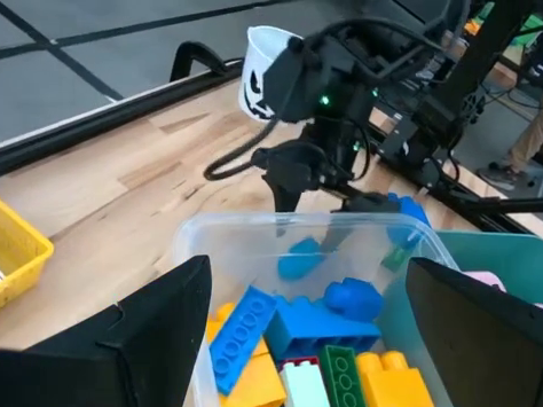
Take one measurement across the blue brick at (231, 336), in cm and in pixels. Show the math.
Physical size: about 3.1 cm
Endpoints: (220, 330), (253, 348)
Size in pixels = sqrt((253 - 220)^2 + (348 - 330)^2) = 38 px
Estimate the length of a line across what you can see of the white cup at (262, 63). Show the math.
Physical size: about 15.6 cm
Endpoints: (247, 114), (274, 27)
Size in pixels = sqrt((274 - 247)^2 + (114 - 27)^2) = 91 px
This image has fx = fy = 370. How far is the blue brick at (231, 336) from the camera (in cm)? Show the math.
Depth = focal length * physical size / size in pixels = 370 * 3.1 / 38 = 30.2 cm
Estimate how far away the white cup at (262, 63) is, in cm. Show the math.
Depth = focal length * physical size / size in pixels = 370 * 15.6 / 91 = 63.4 cm
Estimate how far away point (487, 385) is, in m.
0.073
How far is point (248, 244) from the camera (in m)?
0.305
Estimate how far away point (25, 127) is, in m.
1.535
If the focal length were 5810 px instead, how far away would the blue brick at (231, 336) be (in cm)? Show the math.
Depth = focal length * physical size / size in pixels = 5810 * 3.1 / 38 = 474.0 cm
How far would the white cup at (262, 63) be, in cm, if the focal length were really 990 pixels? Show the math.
Depth = focal length * physical size / size in pixels = 990 * 15.6 / 91 = 169.7 cm
